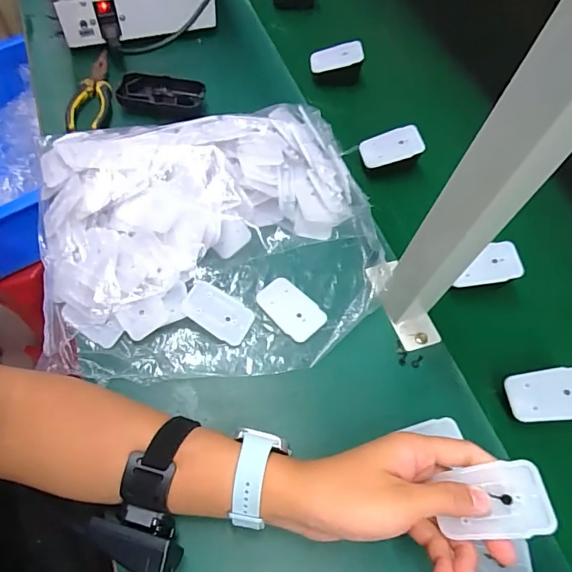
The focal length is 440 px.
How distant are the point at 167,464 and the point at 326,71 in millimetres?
546

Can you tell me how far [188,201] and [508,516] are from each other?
0.363 m

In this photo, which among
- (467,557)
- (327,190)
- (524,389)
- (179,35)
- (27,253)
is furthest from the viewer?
(27,253)

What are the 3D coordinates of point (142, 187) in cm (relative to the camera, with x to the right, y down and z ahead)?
(-15.0, -10.0, 44.6)

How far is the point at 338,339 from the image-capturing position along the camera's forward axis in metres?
0.442

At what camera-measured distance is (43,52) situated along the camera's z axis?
66.8 cm

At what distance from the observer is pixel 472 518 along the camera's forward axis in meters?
0.298

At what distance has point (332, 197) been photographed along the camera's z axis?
20.30 inches

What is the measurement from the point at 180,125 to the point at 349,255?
246mm

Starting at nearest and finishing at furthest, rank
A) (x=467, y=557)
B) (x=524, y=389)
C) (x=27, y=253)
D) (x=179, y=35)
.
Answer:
1. (x=467, y=557)
2. (x=524, y=389)
3. (x=179, y=35)
4. (x=27, y=253)

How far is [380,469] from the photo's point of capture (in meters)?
0.295

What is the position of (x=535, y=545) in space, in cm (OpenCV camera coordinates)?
(19.8, 21.0, 36.5)

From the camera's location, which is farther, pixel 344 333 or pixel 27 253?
pixel 27 253

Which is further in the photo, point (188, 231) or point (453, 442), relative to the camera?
point (188, 231)

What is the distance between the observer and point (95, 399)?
337 mm

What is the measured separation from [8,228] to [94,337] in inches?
14.30

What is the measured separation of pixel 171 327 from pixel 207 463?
162mm

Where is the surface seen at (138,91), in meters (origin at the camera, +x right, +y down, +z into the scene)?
(-0.195, -0.252, 0.570)

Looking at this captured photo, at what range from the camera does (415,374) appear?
0.437 meters

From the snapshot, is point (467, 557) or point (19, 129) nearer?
point (467, 557)

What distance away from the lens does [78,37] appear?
618mm

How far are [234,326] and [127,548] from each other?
0.687ft

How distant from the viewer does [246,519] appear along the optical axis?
30.4 centimetres
